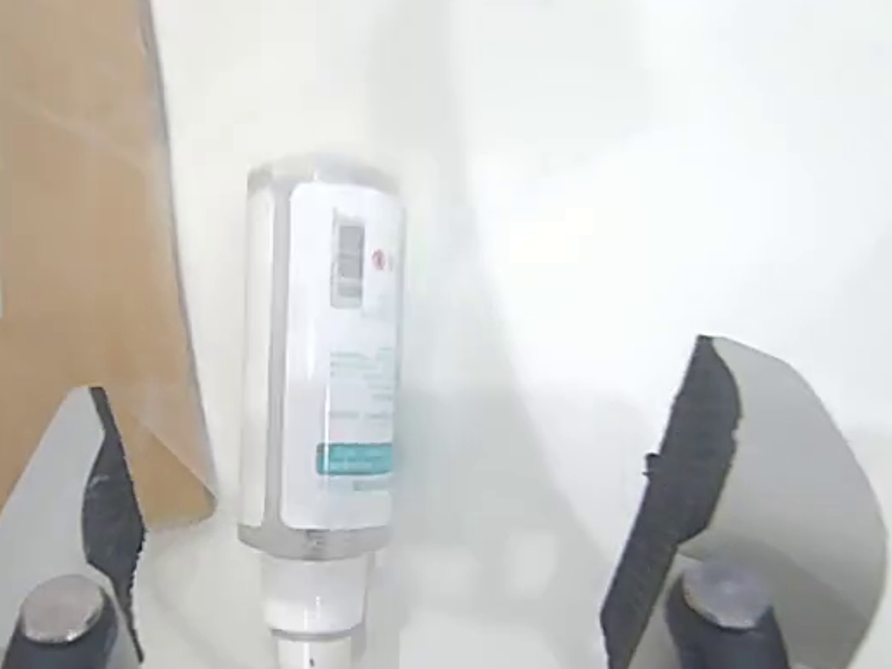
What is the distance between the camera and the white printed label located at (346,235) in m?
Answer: 0.210 metres or so.
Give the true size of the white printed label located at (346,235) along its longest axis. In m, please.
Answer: Roughly 0.086 metres.
